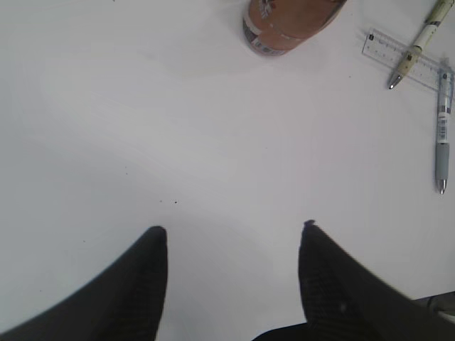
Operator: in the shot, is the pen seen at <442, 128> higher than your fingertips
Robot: yes
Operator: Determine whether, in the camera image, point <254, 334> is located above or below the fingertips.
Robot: below
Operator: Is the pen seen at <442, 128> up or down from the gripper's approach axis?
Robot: down
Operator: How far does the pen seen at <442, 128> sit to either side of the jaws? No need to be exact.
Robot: 226 mm right
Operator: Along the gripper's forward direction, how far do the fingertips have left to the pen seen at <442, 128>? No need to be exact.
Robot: 265 mm
